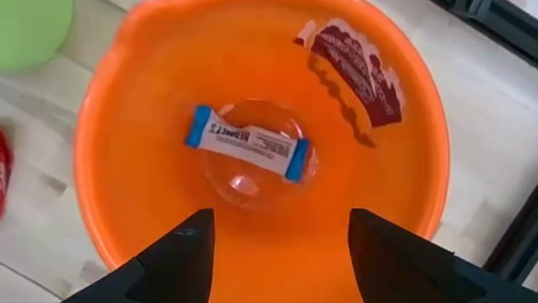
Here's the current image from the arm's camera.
Question: how about the red wrapper at 357,69, up or down from the gripper's centerline in the gripper cam?
Answer: Up

Question: distance gripper fingertips→the blue-and-white bar at 248,142?
Answer: 18.0 centimetres

Question: How far laterally do the gripper fingers have to travel to be aligned with the red wrapper at 357,69?
Answer: Right: 4.3 centimetres

Question: By how much should the gripper move forward to bring its tips level with the red wrapper at 357,69?
Answer: 10.7 centimetres

